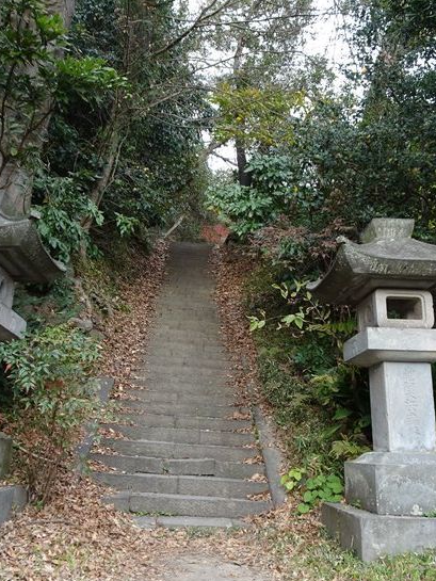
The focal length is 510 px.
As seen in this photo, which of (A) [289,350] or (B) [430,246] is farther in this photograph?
(A) [289,350]

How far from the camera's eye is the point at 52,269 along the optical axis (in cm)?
478

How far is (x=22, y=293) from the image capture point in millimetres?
5971

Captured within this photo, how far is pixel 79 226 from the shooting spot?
21.6 feet

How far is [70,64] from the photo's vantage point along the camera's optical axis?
490 centimetres

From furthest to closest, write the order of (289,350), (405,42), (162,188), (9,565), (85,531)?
(162,188) → (289,350) → (405,42) → (85,531) → (9,565)

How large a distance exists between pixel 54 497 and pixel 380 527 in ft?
9.08

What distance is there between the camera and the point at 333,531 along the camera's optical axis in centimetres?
419

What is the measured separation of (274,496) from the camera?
17.0ft

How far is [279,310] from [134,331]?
2.69m

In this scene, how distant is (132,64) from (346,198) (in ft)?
12.9

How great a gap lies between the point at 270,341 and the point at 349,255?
4.50 metres

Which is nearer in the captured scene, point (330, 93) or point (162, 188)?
point (330, 93)

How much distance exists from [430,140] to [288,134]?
2301 mm

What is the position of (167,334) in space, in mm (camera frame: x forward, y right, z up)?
(9557, -952, -831)

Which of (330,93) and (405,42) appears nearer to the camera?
(405,42)

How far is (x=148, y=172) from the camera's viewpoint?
419 inches

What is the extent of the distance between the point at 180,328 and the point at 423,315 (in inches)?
244

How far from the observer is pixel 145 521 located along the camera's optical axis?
4645 mm

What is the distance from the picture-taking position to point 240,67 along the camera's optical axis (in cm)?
957

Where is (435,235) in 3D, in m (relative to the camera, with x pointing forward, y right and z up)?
(6.19, 2.62, 0.67)

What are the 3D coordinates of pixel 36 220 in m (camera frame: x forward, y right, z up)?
(6.18, -2.22, 0.86)

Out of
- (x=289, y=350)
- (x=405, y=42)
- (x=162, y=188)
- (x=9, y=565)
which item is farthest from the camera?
(x=162, y=188)
